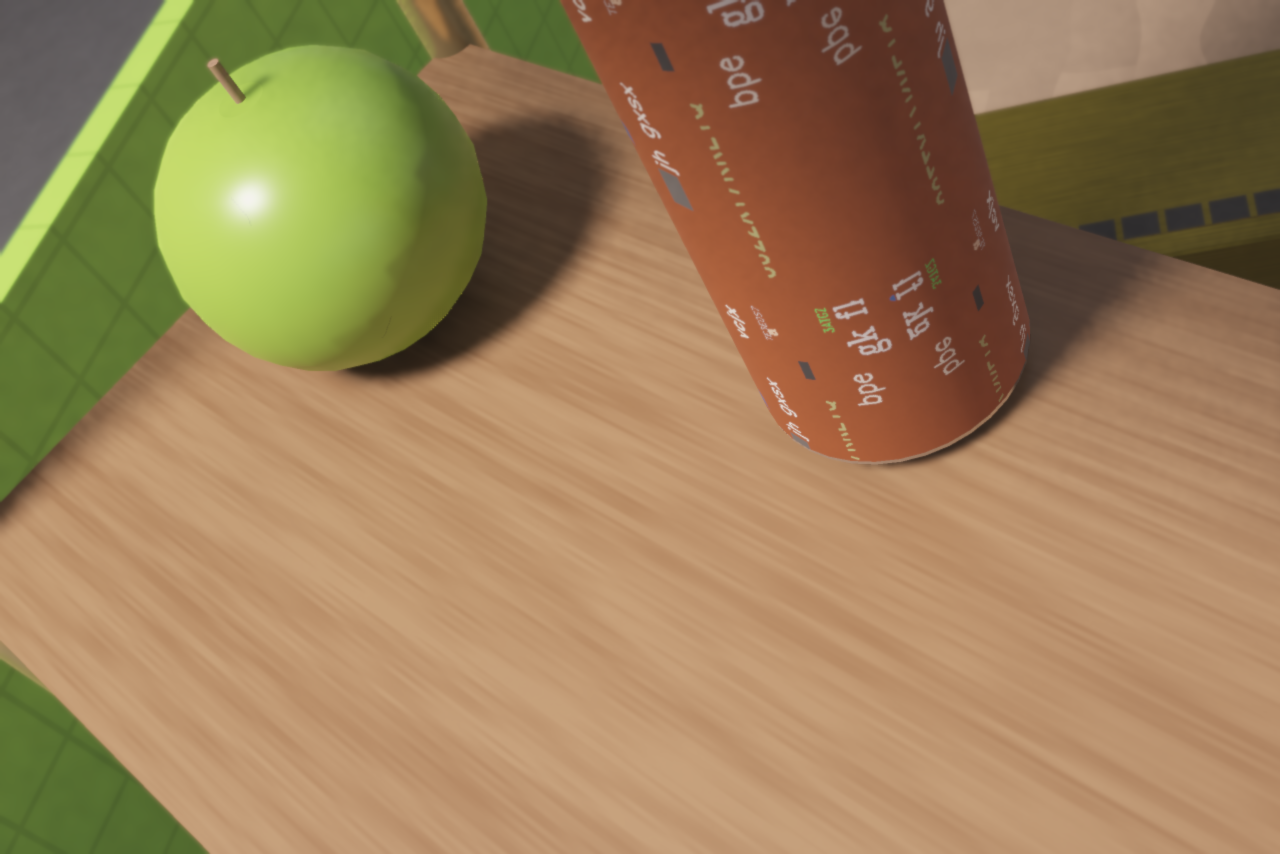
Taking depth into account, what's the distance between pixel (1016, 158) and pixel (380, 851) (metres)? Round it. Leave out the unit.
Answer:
0.56
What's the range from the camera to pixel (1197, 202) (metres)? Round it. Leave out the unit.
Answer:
0.67
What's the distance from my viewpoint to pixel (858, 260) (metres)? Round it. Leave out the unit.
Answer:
0.23
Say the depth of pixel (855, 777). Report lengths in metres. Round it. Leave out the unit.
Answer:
0.24
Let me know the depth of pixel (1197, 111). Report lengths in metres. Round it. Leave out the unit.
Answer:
0.71
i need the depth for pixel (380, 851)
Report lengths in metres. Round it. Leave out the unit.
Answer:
0.27
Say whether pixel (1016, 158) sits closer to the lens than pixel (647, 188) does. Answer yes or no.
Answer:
no
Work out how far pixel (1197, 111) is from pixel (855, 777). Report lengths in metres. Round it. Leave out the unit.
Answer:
0.56
